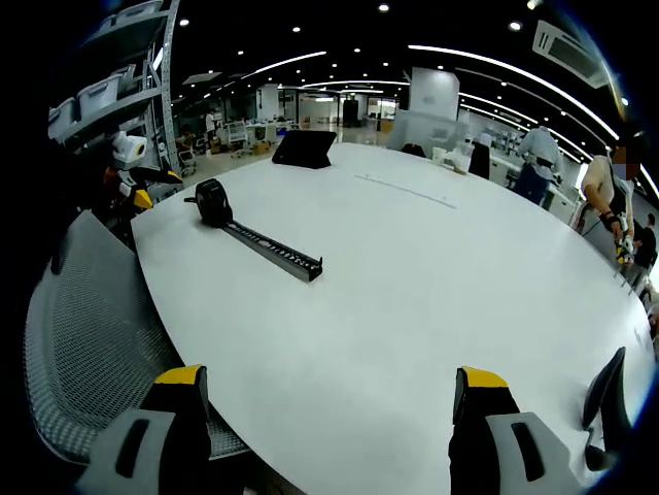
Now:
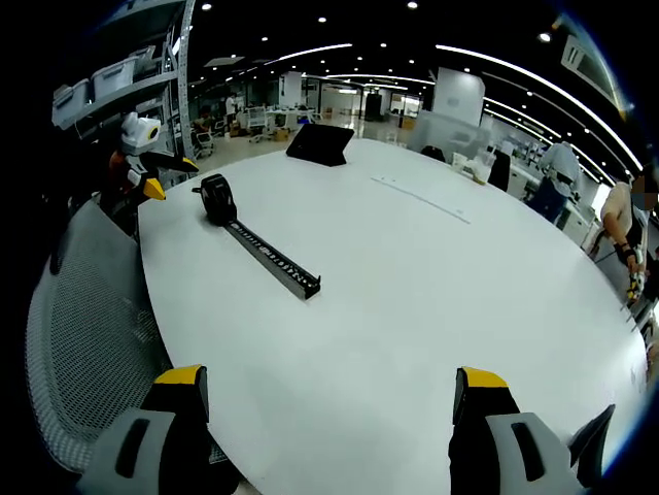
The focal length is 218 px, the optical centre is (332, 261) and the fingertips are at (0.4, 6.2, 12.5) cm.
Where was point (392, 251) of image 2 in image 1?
[385, 235]
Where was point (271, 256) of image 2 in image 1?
[271, 247]
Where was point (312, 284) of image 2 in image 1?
[314, 266]
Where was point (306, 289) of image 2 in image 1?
[309, 271]
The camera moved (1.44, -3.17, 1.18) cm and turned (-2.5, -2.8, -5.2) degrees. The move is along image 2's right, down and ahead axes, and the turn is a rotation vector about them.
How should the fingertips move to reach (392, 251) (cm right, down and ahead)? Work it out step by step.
Match in image 1: (385, 235)
Lens distortion: small
Without the rotation = (385, 235) rotated by (2.5, 2.8, 5.2) degrees = (399, 230)
Shift in y = 230 - 251 = -21 px
Pixels from centre = 230 - 261 = -31 px
Depth = (focal length · move down - pixels from centre · move ahead) / shift = (218 · (-3.17) - (-31) · 1.18) / (-21) = (-691.06 - (-36.58)) / (-21) = -654.48 / (-21) = 31.2 cm
Right of the camera ≈ 8.8 cm
Down from the camera ≈ -1.5 cm
Offset = (right, down, depth) - fingertips = (8.8, -1.5, 31.2) - (0.4, 6.2, 12.5) = (8.4, -7.7, 18.7) cm
Between the fingers? no
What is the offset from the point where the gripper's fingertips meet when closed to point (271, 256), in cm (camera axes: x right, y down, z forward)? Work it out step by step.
Match in image 1: (271, 247)
Lens distortion: small
Without the rotation = (271, 247) rotated by (2.5, 2.8, 5.2) degrees = (284, 233)
Shift in y = 233 - 256 = -23 px
Pixels from centre = 233 - 261 = -28 px
Depth = (focal length · move down - pixels from centre · move ahead) / shift = (218 · (-3.17) - (-28) · 1.18) / (-23) = (-691.06 - (-33.04)) / (-23) = -658.02 / (-23) = 28.6 cm
Right of the camera ≈ -8.3 cm
Down from the camera ≈ -0.7 cm
Offset = (right, down, depth) - fingertips = (-8.3, -0.7, 28.6) - (0.4, 6.2, 12.5) = (-8.7, -6.9, 16.1) cm
Between the fingers? no
